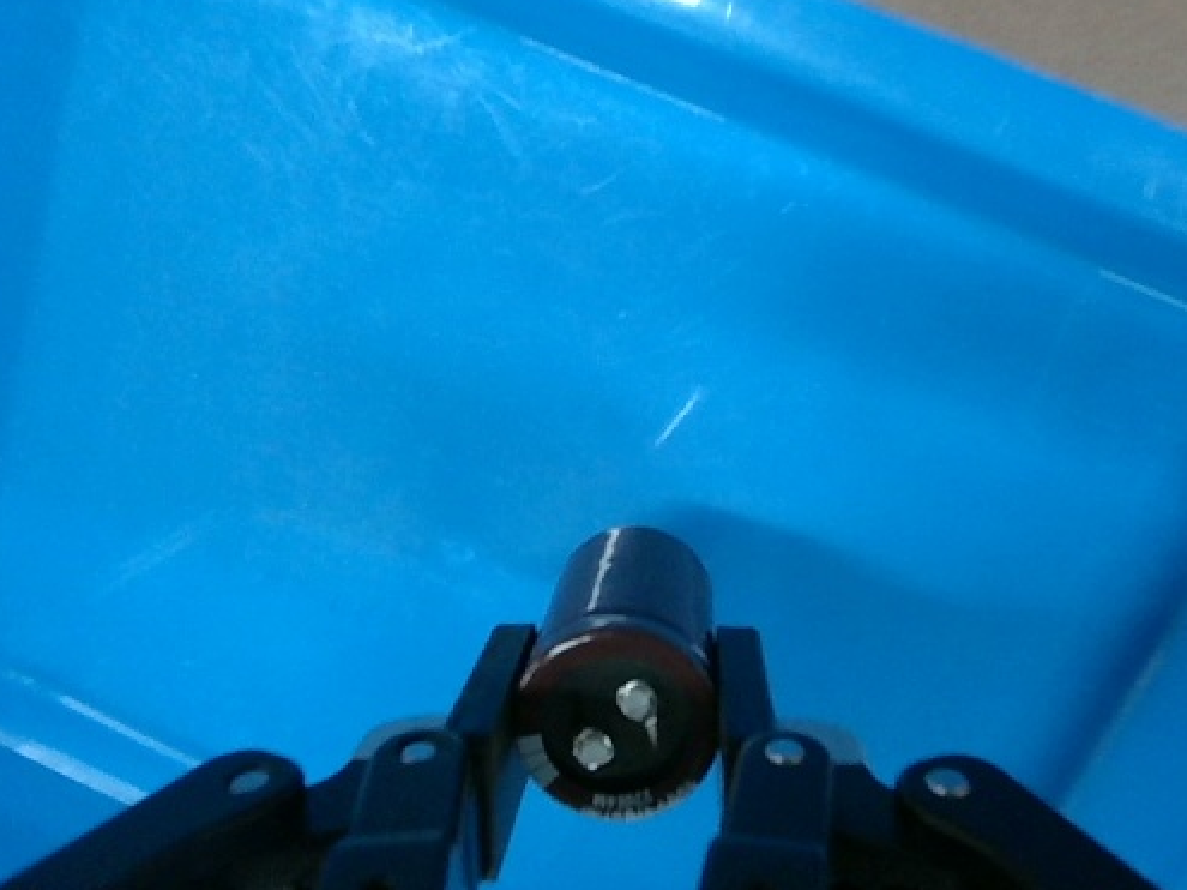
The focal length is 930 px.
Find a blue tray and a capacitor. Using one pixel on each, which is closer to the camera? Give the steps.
Blue tray: at (384, 255), depth ~ 19.8 cm
Capacitor: at (617, 646), depth ~ 13.5 cm
Compare the depths: 13.5 < 19.8
Closer: capacitor
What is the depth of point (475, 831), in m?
0.121
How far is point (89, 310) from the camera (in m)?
0.212
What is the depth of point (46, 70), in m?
0.199
